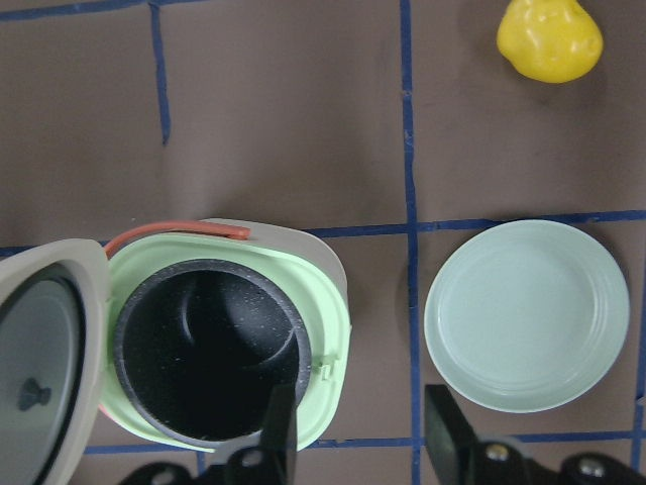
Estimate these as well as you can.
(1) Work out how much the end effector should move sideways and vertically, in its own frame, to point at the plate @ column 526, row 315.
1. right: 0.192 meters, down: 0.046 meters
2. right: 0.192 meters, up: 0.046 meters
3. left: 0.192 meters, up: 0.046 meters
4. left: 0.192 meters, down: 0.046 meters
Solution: 1.
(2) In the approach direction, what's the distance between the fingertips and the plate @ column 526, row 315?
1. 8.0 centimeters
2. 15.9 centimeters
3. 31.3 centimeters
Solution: 3.
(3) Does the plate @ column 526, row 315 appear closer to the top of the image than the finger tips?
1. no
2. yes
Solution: 2.
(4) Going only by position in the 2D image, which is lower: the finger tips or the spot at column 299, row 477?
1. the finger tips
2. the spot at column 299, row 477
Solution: 2.
